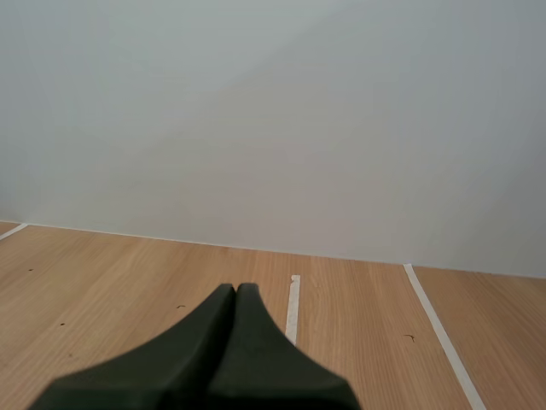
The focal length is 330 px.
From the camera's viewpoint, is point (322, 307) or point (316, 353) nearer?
point (316, 353)

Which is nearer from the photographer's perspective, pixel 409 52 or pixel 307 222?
pixel 409 52

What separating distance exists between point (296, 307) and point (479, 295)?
0.809ft

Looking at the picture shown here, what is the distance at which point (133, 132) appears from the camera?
45.5cm

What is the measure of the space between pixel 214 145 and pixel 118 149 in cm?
14.2

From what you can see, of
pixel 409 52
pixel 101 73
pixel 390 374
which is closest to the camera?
pixel 390 374

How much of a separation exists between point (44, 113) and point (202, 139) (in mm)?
226

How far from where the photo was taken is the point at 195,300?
15.39 inches

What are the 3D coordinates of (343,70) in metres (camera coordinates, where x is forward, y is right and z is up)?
(0.395, 0.080, 0.165)

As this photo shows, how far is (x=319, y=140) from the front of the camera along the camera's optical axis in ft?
1.419

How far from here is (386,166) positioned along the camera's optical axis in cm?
43.7

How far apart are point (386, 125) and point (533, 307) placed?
296mm

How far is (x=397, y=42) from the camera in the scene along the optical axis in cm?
37.6

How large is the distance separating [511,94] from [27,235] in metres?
0.694

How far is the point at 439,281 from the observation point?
0.457 m

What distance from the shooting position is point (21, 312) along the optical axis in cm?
35.2

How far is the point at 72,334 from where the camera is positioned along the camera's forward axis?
32.9cm

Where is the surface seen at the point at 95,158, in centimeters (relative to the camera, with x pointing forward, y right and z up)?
(47.8, -26.4, 7.2)

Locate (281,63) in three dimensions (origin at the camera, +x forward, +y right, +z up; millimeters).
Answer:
(399, 5, 174)

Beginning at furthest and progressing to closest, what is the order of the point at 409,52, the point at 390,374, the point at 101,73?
the point at 101,73, the point at 409,52, the point at 390,374

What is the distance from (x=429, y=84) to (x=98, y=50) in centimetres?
41.1

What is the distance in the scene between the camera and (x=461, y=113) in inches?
15.74
